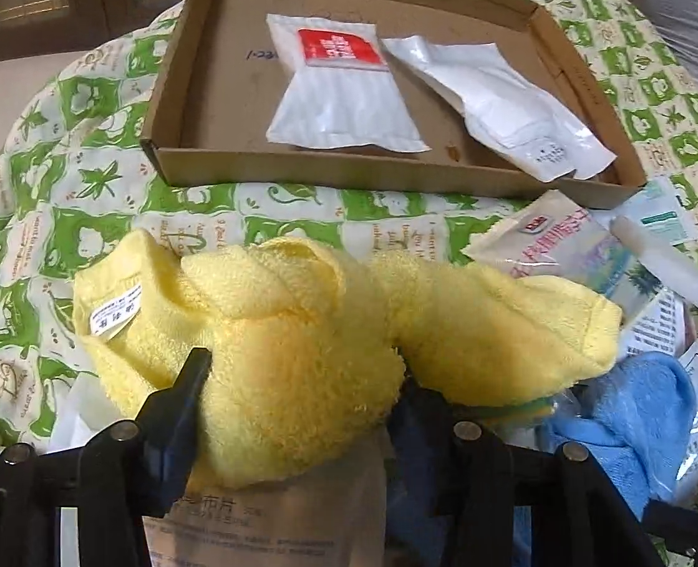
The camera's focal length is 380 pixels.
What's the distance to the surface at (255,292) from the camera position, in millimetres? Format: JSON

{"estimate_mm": 96}

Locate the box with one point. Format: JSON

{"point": [202, 160]}

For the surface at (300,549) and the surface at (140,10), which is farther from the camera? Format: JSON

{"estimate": "surface at (140,10)"}

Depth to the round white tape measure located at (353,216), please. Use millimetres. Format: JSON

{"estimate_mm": null}

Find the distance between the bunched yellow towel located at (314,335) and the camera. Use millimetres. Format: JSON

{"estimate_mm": 96}

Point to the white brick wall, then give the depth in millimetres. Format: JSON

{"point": null, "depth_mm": null}

